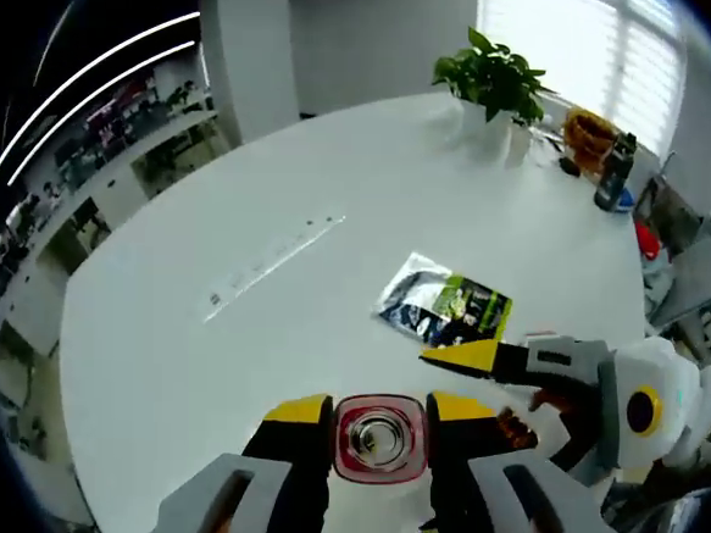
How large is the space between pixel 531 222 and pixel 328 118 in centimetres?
80.7

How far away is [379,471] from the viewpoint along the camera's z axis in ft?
0.238

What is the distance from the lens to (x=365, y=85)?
7.735 feet

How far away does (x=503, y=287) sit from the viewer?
32.0cm

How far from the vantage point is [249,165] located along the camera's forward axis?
0.639 meters

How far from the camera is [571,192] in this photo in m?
0.504

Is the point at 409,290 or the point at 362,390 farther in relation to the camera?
the point at 409,290

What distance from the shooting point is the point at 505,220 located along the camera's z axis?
1.374 ft

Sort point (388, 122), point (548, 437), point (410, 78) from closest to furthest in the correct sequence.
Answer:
point (548, 437)
point (388, 122)
point (410, 78)

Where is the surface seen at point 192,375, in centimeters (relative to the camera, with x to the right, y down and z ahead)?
(-21.3, 13.5, 26.3)

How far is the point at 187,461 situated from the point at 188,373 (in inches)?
4.60

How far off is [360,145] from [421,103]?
26.90 inches

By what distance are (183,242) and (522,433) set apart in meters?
0.626

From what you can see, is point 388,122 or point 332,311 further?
point 388,122

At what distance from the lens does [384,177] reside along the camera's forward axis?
52.7 cm

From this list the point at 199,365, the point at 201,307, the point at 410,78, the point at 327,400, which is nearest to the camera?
the point at 327,400

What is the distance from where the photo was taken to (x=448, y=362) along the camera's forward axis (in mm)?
142

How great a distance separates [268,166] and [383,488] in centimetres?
69.0

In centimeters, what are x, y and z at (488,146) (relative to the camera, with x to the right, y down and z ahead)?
(38.6, -36.0, 63.4)

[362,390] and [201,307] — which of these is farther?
[201,307]

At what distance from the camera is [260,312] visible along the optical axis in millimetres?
321

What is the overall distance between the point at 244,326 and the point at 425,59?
2.521m

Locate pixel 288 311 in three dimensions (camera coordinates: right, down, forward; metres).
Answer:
(-0.087, 0.057, 0.321)
